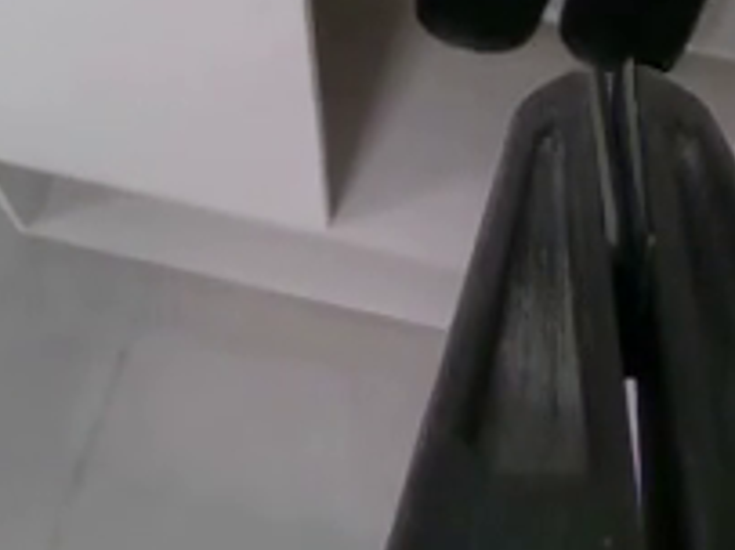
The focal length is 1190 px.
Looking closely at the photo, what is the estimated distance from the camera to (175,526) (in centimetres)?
101.4

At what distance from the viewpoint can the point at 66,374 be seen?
107.3 centimetres

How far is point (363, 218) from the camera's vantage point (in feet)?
3.138

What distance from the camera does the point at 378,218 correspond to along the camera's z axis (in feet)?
3.132

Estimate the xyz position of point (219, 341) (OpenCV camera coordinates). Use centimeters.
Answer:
(-12.5, 5.5, 107.1)

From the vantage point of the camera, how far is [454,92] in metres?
0.992

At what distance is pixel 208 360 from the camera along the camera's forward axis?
3.501ft

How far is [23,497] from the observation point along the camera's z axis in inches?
40.68

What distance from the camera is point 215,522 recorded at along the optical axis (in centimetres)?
101.3

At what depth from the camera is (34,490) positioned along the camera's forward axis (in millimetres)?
1034
